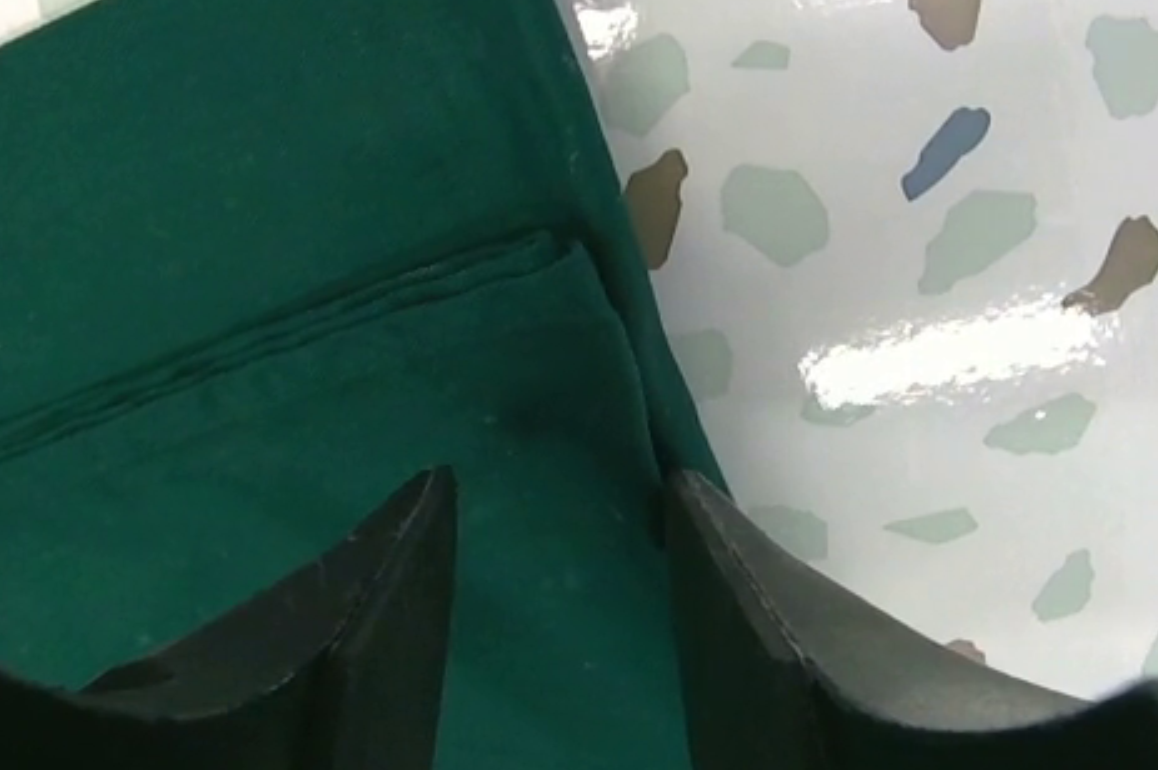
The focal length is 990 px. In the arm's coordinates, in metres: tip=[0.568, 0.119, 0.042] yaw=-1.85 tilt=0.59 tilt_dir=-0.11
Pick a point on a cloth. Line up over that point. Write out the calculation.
Cloth: pixel (261, 241)
Spot straight below the gripper: (571, 450)
Gap right in the image ~ -0.050 m
Gap up in the image ~ 0.034 m
Image right, in the arm's axes = (cos(yaw), sin(yaw)) = (cos(-1.85), sin(-1.85)) = (-0.276, -0.961)
Image up, in the arm's axes = (-sin(yaw), cos(yaw)) = (0.961, -0.276)
Move = gap right * image right + gap up * image up = -0.050 * (-0.276, -0.961) + 0.034 * (0.961, -0.276) = (0.046, 0.039) m
New position = tip + move = (0.568, 0.119) + (0.046, 0.039) = (0.614, 0.158) m
Length of the move = sqrt(0.046**2 + 0.039**2) = 0.060 m
Lined up to begin with (within 0.02 m)? 0.060 >= 0.02, so no
